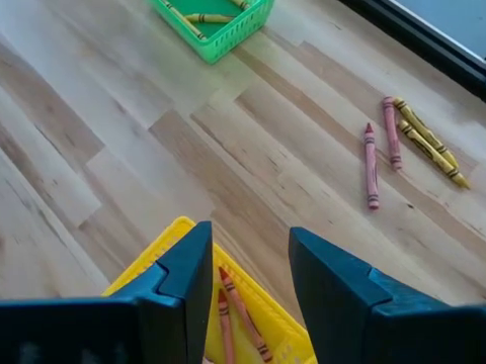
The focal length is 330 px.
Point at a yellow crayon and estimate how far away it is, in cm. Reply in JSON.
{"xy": [450, 170], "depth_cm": 32.3}
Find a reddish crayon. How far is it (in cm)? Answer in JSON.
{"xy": [369, 135], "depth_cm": 33.9}
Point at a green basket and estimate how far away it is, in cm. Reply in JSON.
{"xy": [225, 34], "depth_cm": 33.8}
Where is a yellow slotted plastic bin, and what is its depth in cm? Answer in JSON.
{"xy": [293, 344], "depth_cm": 27.2}
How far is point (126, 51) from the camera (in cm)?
39.5
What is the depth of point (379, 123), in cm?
34.8
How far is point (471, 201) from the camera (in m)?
0.319
